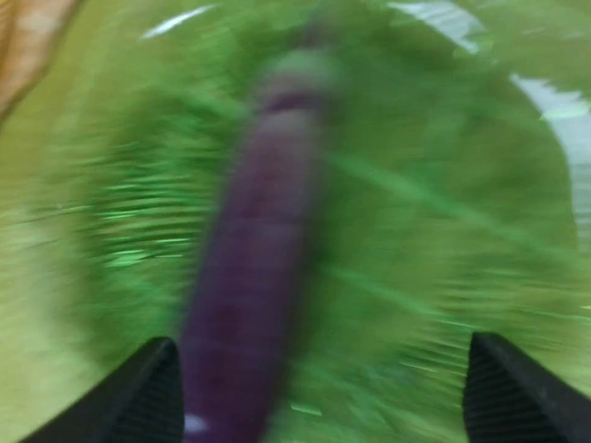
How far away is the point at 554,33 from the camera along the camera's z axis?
19.7 cm

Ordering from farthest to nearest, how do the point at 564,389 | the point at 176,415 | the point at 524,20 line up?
the point at 524,20 → the point at 176,415 → the point at 564,389

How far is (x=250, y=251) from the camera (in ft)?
0.672

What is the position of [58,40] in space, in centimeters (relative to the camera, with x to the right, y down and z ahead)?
(-9.5, -7.2, 22.7)

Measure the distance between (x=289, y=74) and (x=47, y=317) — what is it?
0.438ft

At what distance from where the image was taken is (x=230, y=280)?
8.02 inches

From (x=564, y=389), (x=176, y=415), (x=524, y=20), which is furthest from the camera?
(x=524, y=20)

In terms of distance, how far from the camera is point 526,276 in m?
0.202

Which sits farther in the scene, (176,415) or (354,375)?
(354,375)

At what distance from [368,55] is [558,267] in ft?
0.336

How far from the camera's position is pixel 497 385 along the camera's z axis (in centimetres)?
10.0

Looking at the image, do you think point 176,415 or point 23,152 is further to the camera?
point 23,152

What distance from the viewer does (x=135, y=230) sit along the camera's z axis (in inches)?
8.75

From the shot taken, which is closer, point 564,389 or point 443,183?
point 564,389

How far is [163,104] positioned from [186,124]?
0.011 metres

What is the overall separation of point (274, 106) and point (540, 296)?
0.120 m

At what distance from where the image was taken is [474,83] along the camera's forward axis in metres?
0.201

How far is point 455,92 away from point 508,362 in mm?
128

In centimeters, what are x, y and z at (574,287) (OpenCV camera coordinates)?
(9.9, 2.4, 19.7)

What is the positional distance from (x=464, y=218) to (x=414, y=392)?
0.068 meters

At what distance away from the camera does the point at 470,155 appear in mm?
206

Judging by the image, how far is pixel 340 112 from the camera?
210 millimetres

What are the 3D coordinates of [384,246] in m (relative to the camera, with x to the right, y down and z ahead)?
(0.034, 0.010, 0.212)
